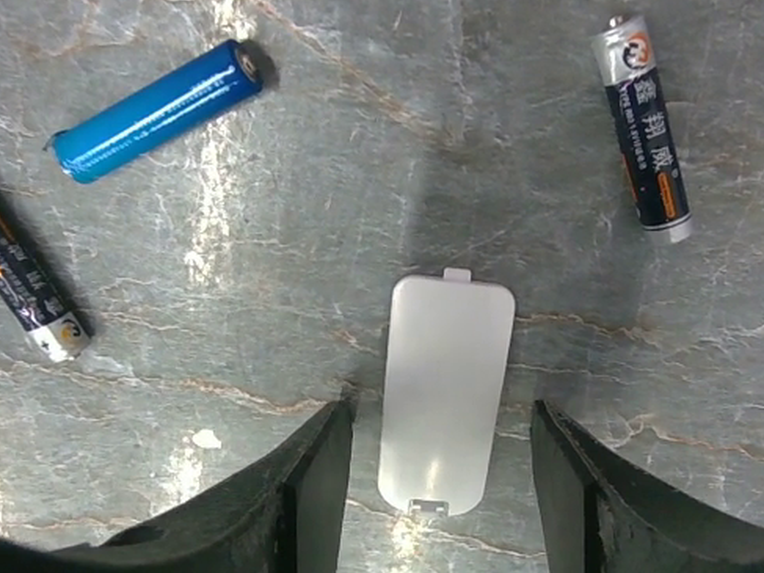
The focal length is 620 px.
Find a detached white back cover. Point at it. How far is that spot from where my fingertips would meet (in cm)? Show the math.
Where the fingertips would meet: pixel (438, 413), depth: about 14.9 cm
Detached white back cover: pixel (452, 322), depth: about 14.1 cm
Ahead = object depth - fingertip depth = 14.1 - 14.9 = -0.8 cm
Right of the fingertips: about 0.3 cm
Down from the fingertips: about -2.2 cm
Straight-line distance = sqrt(ahead^2 + right^2 + down^2) = sqrt((-0.8)^2 + 0.3^2 + (-2.2)^2) = 2.4 cm
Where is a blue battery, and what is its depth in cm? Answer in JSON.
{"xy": [221, 77], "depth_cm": 11.0}
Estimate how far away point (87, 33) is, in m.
0.116
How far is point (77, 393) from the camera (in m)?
0.153
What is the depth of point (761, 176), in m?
0.124
